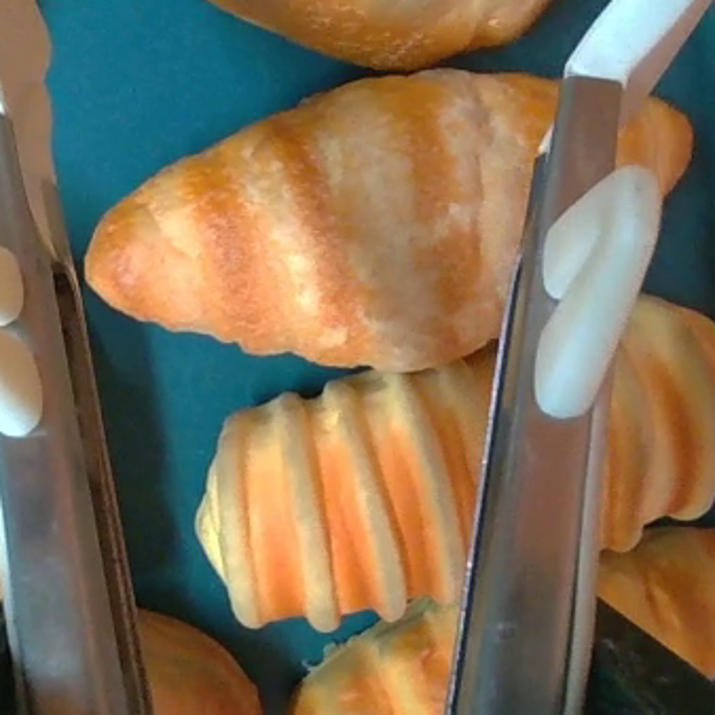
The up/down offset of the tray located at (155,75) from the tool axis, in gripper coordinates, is 42 mm up.
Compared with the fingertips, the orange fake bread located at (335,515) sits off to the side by 12 mm to the right.
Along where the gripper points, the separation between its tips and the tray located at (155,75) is 130 mm.
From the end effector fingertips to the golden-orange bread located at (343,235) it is 92 mm.
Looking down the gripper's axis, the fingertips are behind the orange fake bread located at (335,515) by 83 mm.
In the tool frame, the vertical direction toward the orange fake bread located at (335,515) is down.
